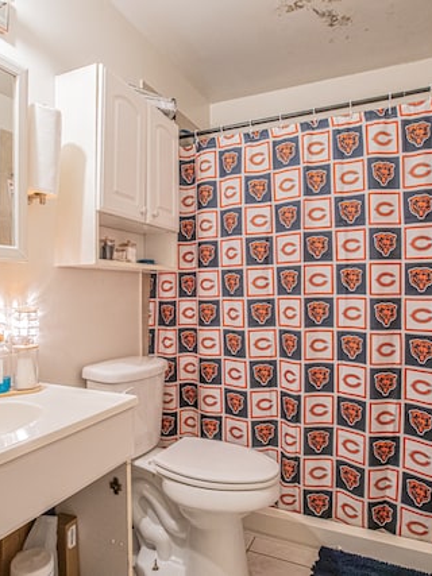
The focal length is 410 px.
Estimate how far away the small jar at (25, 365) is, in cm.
129.2
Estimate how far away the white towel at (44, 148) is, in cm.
131.5
